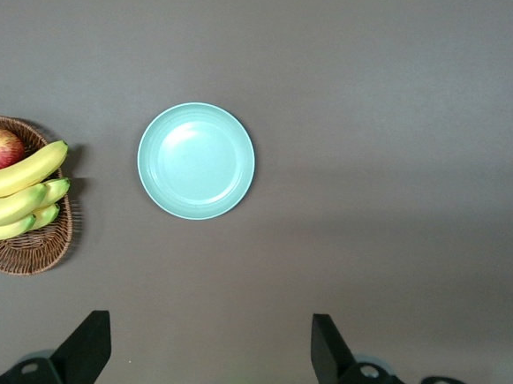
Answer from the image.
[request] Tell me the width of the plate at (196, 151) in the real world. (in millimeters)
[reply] roughly 199mm
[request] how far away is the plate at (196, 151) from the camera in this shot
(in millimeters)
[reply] roughly 597mm
